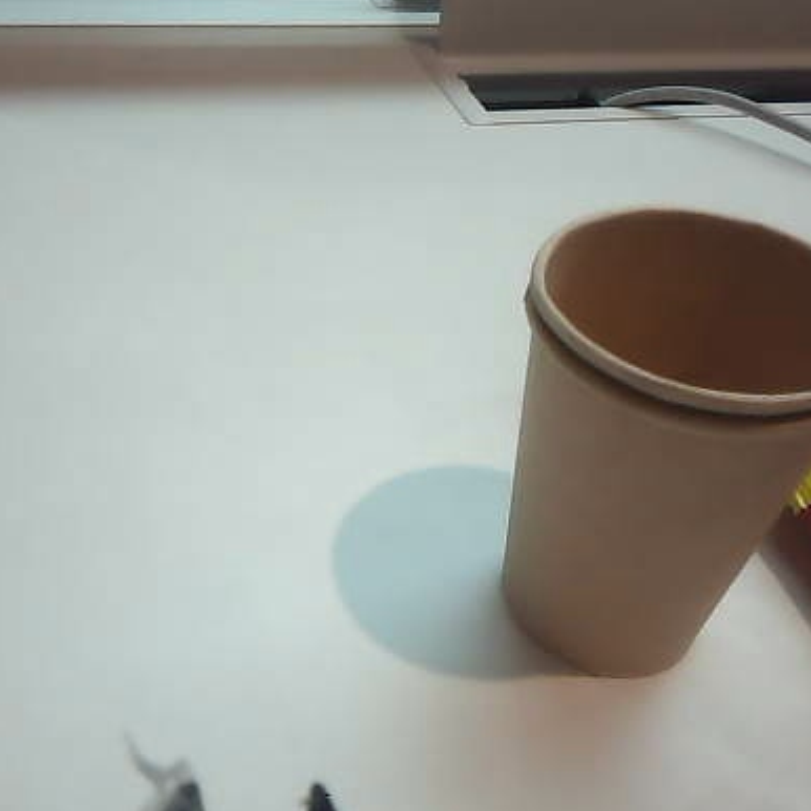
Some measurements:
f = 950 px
The paper cup is approximately 6.7 cm in width.
Judging from the image, the paper cup is about 11.3 cm long.
